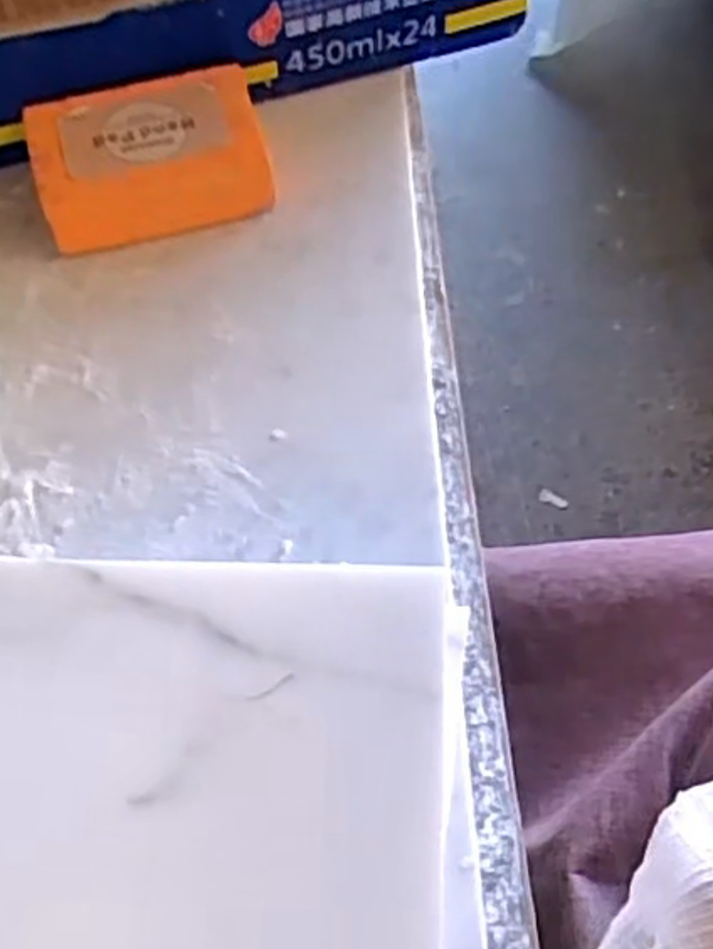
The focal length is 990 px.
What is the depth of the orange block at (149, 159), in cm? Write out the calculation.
Opposite edges: (34, 185), (265, 136)
Physical size: about 10.1 cm
Size in the image = sqrt((265 - 34)^2 + (185 - 136)^2) = 236 px
Distance from the camera = focal length * physical size / size in the image = 990 * 10.1 / 236 = 42.4 cm
